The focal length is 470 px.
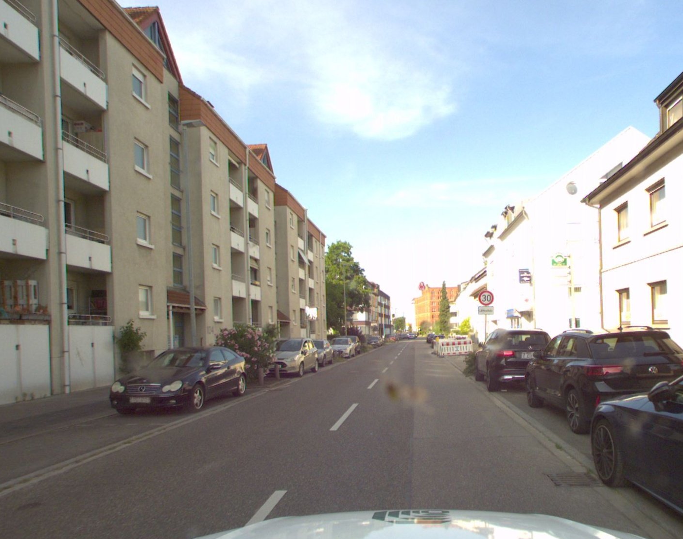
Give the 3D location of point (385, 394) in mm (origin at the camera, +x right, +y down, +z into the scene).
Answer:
(1172, 3139, 11638)

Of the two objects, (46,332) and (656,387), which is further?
(46,332)

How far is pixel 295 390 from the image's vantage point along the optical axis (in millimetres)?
14084

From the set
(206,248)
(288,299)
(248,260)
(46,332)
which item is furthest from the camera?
(288,299)

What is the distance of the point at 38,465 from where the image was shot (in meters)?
6.48

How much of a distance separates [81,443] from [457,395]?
7634mm

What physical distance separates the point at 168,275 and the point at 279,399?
43.9 ft

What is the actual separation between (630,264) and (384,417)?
1290 cm

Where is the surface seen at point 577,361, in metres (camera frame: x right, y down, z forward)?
(3.41, 1.29, 6.27)

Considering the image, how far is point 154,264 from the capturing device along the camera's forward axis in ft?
66.6

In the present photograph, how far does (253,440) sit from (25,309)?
975 centimetres

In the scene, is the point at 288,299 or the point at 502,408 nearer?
the point at 502,408

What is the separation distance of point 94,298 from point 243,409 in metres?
9.82

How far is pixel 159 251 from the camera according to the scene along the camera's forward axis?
2068 cm

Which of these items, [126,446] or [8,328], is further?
[8,328]

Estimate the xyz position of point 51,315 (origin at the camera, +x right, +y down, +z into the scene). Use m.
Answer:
(-8.09, 1.40, 14.62)

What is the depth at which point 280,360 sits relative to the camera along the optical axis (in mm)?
18377

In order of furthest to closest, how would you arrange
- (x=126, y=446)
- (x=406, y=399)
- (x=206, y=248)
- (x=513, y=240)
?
(x=513, y=240) → (x=206, y=248) → (x=406, y=399) → (x=126, y=446)

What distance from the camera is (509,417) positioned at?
773 cm

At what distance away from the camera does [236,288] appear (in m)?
28.6

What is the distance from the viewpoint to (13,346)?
13284 mm

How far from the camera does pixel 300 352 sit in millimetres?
19192

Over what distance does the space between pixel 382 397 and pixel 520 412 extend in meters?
3.66
